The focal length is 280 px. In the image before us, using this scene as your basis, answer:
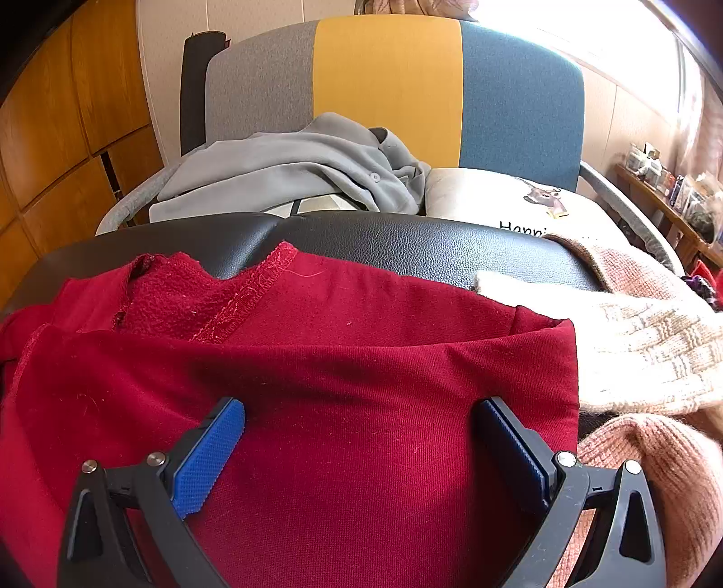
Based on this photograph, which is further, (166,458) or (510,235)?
(510,235)

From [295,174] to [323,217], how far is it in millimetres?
286

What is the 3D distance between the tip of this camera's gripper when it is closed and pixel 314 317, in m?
0.04

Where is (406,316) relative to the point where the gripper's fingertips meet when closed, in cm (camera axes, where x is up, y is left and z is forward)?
(3.6, -2.3, 0.6)

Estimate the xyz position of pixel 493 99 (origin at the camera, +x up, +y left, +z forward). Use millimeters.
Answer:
(502, -314, 440)

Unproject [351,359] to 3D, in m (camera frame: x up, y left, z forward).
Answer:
(-0.016, 0.003, 0.102)

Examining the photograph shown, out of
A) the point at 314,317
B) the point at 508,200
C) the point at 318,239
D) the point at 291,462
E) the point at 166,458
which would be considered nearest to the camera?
the point at 166,458

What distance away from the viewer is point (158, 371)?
0.358ft

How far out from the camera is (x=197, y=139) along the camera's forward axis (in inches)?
25.87

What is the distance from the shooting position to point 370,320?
0.446ft

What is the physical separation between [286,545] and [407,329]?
0.352 ft

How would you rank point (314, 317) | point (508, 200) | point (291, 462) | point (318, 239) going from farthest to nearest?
point (508, 200), point (318, 239), point (314, 317), point (291, 462)

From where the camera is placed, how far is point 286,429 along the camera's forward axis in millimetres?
101

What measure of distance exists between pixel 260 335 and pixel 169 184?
56.2 cm

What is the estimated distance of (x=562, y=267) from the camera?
18.0cm

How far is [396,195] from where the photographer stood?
498mm

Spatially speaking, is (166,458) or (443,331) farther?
(443,331)

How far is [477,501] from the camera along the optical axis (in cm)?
7.6

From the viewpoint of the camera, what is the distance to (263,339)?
0.13 meters

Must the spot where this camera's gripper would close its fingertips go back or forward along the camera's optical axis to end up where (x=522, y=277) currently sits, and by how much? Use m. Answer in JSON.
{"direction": "forward", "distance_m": 0.041}

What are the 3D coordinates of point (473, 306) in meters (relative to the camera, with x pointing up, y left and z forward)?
(0.004, -0.057, 0.129)

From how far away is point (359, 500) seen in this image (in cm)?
8.0

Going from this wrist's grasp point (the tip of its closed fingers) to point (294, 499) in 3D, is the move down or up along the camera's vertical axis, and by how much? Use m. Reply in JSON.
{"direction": "down", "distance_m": 0.030}

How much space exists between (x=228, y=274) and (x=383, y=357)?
14.3 cm

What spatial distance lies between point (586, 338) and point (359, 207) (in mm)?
428

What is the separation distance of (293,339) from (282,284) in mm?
37

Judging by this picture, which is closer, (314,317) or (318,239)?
(314,317)
